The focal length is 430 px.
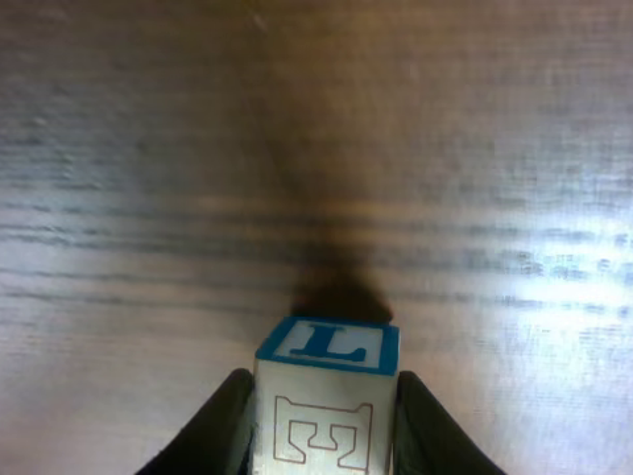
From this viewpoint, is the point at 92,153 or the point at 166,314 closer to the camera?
the point at 92,153

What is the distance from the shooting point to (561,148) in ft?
0.274

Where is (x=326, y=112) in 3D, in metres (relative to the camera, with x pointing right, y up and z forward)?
(0.002, 0.025, 0.086)

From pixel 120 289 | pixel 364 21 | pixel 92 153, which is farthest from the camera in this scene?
pixel 120 289

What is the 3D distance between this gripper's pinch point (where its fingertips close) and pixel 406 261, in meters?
0.036

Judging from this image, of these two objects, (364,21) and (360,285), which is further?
(360,285)

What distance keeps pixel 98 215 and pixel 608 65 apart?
0.375ft

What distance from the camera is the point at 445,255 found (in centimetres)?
10.0

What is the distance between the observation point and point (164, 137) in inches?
3.68

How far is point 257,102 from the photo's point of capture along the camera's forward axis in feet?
0.284

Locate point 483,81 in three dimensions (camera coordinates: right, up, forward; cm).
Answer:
(3.1, 2.9, 7.9)

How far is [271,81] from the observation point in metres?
0.084

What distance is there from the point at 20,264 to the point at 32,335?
30 millimetres

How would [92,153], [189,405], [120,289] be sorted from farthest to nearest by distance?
[189,405]
[120,289]
[92,153]

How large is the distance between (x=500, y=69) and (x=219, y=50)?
5.3cm

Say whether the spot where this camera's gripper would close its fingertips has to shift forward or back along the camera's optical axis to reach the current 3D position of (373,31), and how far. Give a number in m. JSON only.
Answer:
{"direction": "back", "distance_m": 0.018}

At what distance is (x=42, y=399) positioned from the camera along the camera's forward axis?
157 mm

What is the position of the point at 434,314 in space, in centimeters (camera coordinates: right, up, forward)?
(3.1, -2.0, 11.1)

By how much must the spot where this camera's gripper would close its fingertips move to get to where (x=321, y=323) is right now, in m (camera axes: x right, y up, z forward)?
(0.000, 0.013, 0.012)

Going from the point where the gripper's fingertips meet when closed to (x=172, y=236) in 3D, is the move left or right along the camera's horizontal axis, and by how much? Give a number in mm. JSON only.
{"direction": "left", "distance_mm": 37}

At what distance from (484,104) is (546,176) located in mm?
21

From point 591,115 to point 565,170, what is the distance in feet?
0.038

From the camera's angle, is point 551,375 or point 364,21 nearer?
point 364,21

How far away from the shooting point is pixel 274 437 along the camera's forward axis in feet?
0.284

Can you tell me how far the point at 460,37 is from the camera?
0.247 feet

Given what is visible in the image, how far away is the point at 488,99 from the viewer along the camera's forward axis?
0.080 m
